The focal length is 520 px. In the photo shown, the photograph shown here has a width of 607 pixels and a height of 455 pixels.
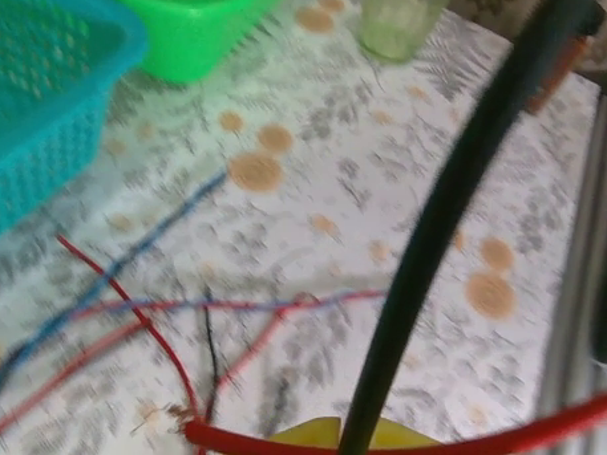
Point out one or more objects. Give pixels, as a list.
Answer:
- red cable (599,402)
- black cable (440,200)

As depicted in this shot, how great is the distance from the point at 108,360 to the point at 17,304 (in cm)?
6.5

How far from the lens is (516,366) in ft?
1.15

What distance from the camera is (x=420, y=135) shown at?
0.47 m

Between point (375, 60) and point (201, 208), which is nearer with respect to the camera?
point (201, 208)

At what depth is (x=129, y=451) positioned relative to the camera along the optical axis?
0.916ft

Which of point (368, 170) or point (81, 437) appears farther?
point (368, 170)

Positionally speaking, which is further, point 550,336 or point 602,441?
point 550,336

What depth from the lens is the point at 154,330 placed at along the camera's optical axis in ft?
1.05

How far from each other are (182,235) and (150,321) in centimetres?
6.7

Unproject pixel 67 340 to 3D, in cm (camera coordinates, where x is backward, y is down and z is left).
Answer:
(-30.8, 6.6, 13.8)

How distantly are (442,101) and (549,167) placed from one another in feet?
0.39

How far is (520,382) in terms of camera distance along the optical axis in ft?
1.13

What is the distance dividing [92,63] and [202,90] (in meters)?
0.12

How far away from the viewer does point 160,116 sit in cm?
42.2

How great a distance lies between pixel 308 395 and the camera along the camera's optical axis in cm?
31.4

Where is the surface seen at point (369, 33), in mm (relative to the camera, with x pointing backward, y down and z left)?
(-508, -188, -65)

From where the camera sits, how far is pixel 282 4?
1.778 feet
